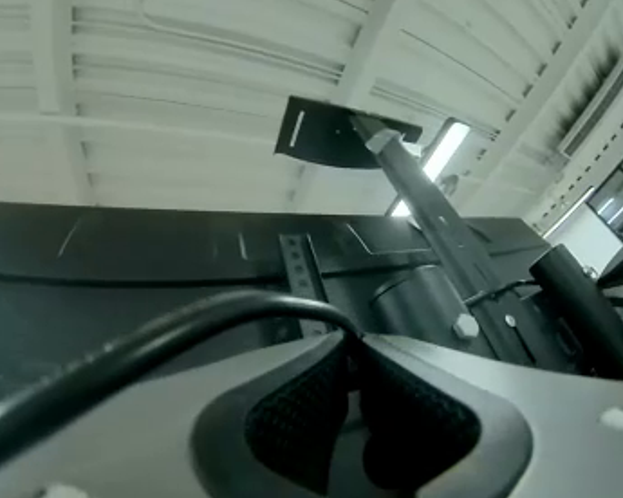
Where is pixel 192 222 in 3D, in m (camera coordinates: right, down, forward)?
(-0.143, -0.029, 0.316)

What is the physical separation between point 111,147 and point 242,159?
789mm

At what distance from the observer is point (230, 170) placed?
1.693m

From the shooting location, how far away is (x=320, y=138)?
413mm

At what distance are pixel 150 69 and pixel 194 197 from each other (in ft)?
2.896

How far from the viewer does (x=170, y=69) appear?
108.9cm

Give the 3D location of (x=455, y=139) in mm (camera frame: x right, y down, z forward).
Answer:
(840, -627, 1357)

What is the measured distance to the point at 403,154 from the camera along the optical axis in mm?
319

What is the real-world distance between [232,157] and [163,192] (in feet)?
1.723

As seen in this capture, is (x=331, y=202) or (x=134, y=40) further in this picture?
(x=331, y=202)

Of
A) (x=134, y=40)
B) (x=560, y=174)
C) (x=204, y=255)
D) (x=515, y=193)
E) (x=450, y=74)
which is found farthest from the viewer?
(x=515, y=193)

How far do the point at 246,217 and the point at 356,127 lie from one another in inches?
7.78

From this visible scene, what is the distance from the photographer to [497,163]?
2046mm

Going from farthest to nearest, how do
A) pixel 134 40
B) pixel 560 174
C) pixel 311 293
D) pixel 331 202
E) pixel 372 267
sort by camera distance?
pixel 560 174 → pixel 331 202 → pixel 134 40 → pixel 372 267 → pixel 311 293

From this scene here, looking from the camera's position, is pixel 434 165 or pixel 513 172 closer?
pixel 434 165

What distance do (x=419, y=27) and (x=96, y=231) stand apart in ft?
5.614

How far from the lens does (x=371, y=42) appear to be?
1.067 meters

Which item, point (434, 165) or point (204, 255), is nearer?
point (204, 255)

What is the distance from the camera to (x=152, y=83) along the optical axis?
1.122 meters

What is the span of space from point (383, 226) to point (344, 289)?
0.542ft

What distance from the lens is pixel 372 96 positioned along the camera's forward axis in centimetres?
146.2

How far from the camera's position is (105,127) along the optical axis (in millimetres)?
1045

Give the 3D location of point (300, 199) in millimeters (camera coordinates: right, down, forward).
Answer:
(-83, -359, 1957)
